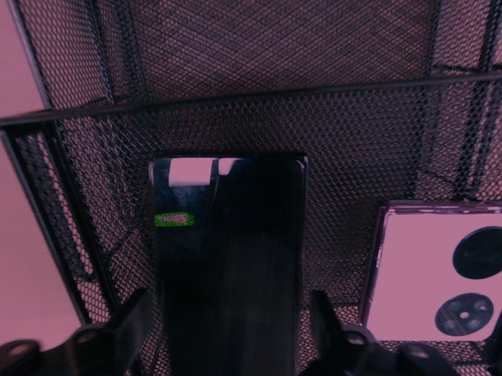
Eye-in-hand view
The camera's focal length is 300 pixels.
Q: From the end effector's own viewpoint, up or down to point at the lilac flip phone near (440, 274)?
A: up
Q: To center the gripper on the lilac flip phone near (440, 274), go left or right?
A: right
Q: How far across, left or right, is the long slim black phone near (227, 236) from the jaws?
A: left by 2 mm
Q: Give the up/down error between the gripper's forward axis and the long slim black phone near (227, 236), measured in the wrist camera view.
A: up by 39 mm
